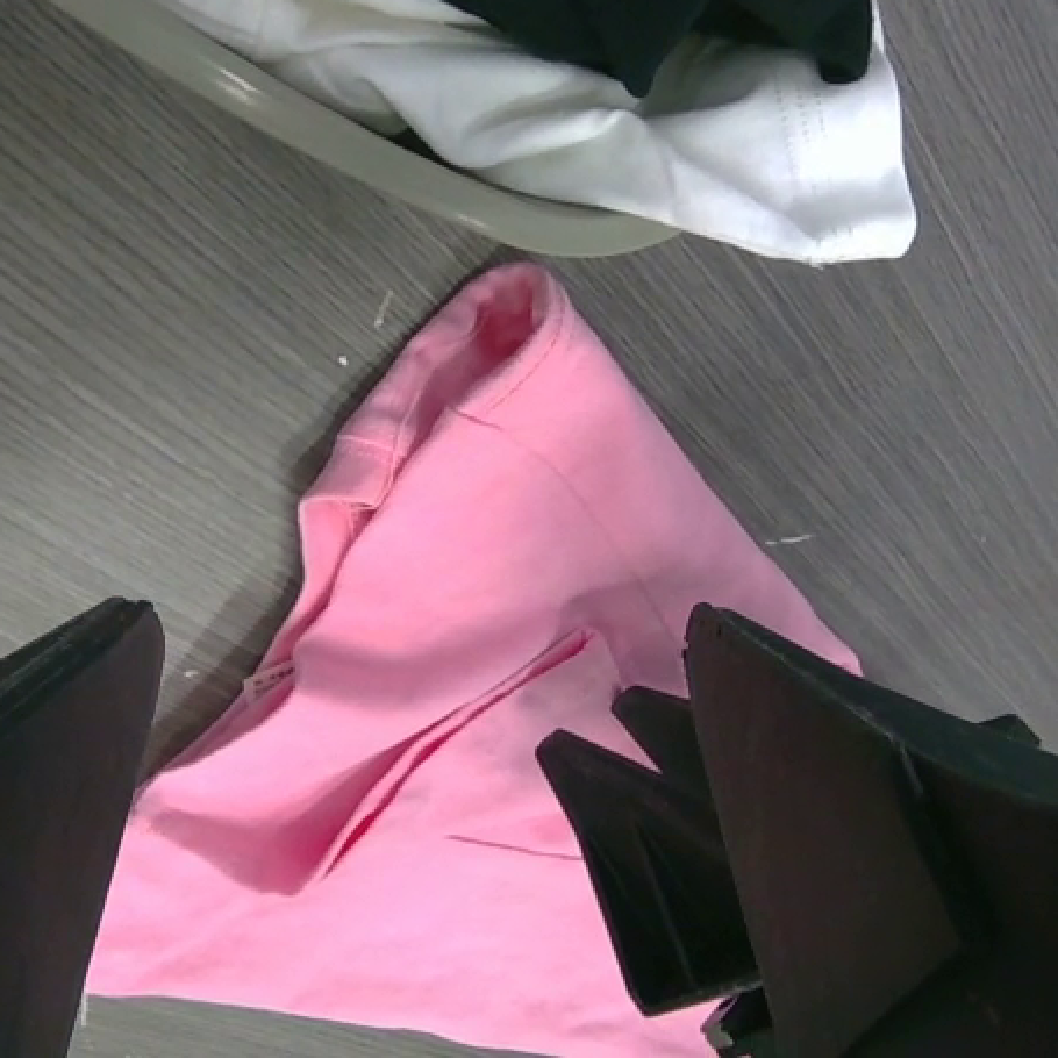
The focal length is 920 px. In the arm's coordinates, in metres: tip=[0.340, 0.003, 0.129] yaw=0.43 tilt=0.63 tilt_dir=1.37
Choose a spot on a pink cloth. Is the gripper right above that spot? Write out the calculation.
Pink cloth: at (354, 854)
Spot straight below the gripper: (257, 427)
Offset right in the picture: about 0.019 m
Offset up in the picture: about -0.145 m
Picture right, in the arm's axes = (cos(yaw), sin(yaw)) = (cos(0.43), sin(0.43)) = (0.909, 0.417)
Picture up, in the arm's axes = (-sin(yaw), cos(yaw)) = (-0.417, 0.909)
Move = offset right * picture right + offset up * picture up = 0.019 * (0.909, 0.417) + (-0.145) * (-0.417, 0.909) = (0.078, -0.124) m
New position = tip + move = (0.340, 0.003) + (0.078, -0.124) = (0.418, -0.121) m
Length of the move = sqrt(0.078^2 + (-0.124)^2) = 0.146 m
Lined up (within 0.02 m)? 0.146 >= 0.02, so no
